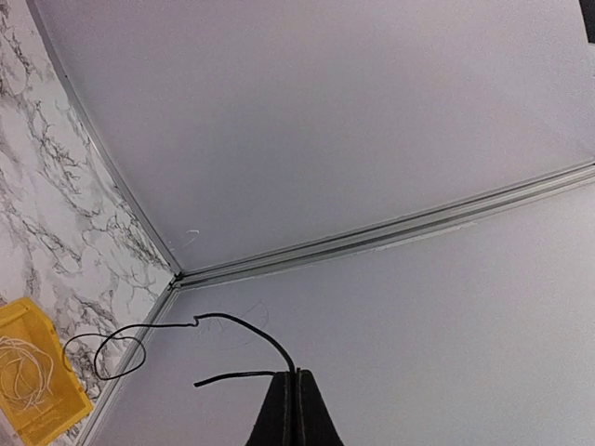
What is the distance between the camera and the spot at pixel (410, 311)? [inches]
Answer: 16 inches, roughly.
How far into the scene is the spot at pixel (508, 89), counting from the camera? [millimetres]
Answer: Somewhere near 411 millimetres.
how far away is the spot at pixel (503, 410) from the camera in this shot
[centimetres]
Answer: Roughly 23 centimetres from the viewpoint.
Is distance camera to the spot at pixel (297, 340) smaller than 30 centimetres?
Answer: No.
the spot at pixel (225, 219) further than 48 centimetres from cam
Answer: Yes.
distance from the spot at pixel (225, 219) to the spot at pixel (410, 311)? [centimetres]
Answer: About 39 centimetres, straight-line.
